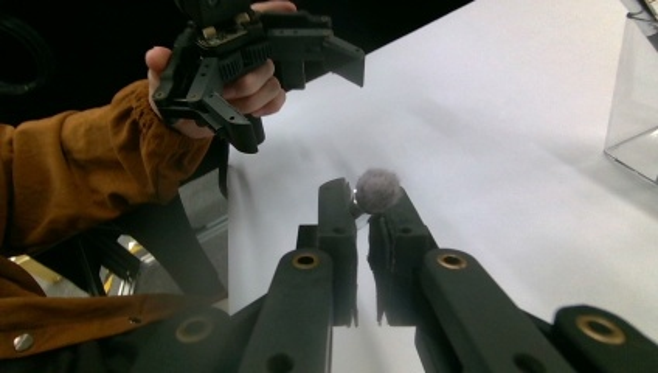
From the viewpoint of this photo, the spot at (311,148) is 16 inches away.
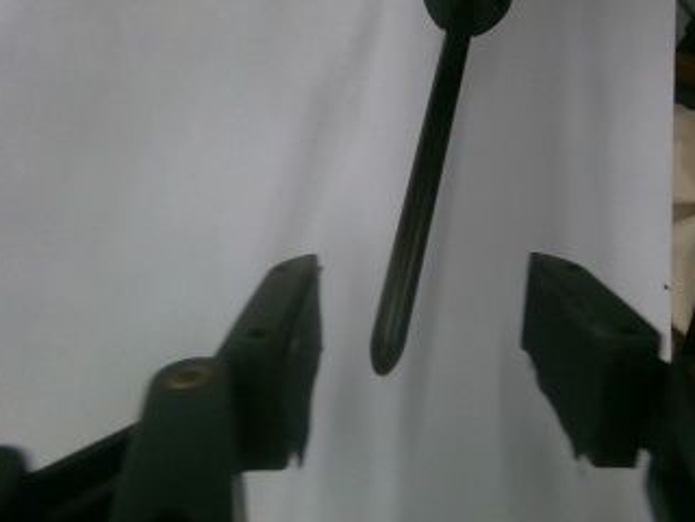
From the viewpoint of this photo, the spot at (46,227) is 6 inches away.
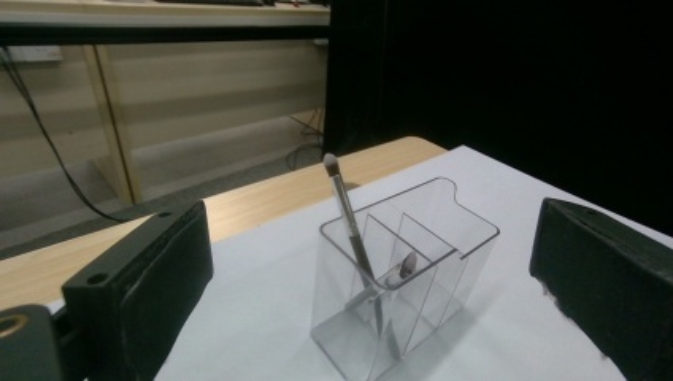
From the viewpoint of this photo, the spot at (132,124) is 49 inches away.
